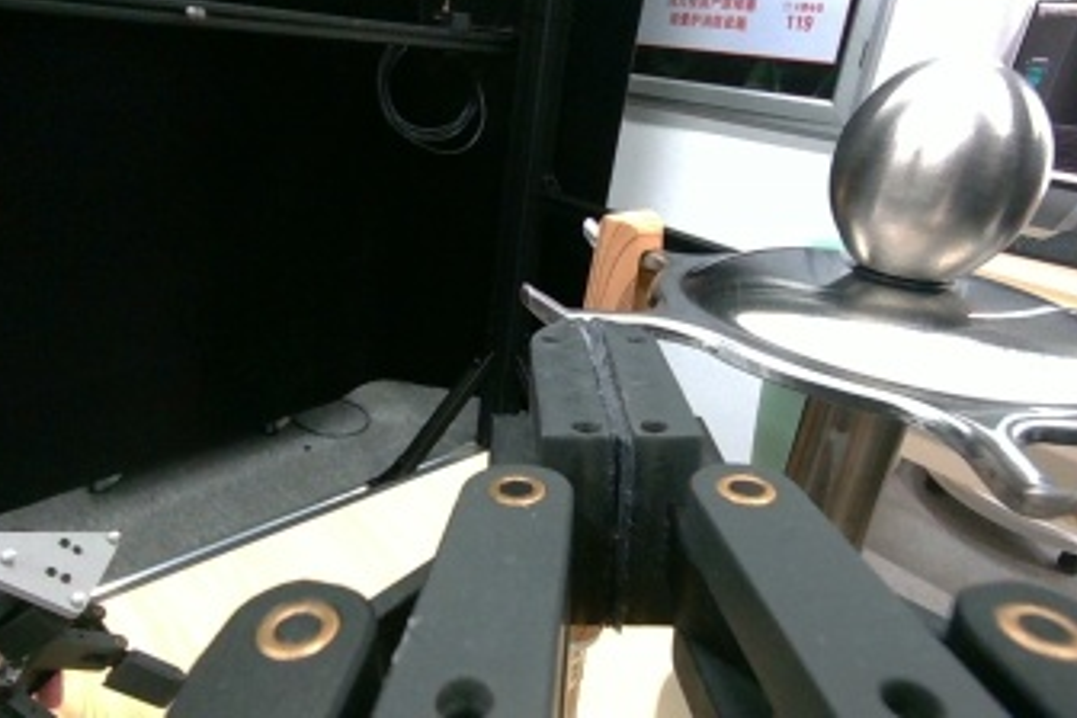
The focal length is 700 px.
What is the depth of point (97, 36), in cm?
111.6
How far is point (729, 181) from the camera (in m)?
1.564
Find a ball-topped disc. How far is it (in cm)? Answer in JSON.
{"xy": [940, 165], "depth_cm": 10.4}
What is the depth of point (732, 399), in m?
1.637
